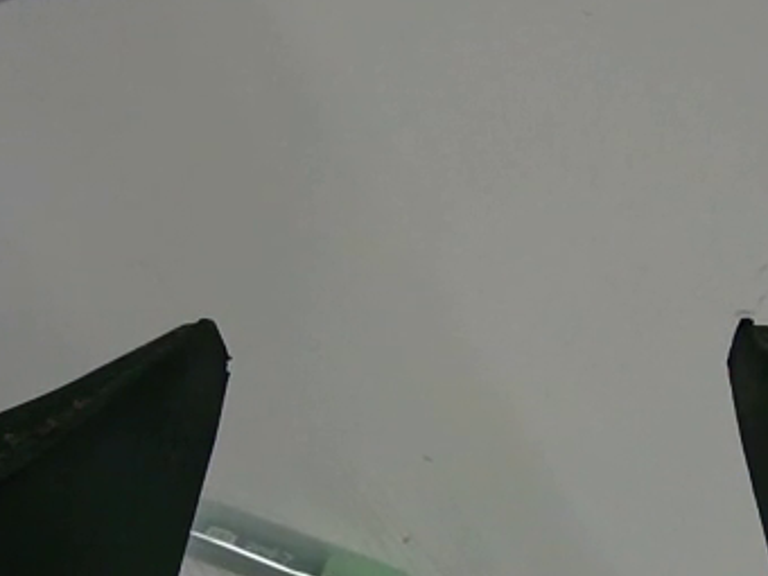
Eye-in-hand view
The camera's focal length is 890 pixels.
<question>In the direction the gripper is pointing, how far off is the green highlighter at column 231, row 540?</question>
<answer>Looks like 61mm.</answer>
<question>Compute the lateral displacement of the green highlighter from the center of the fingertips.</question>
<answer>112mm left or so.</answer>
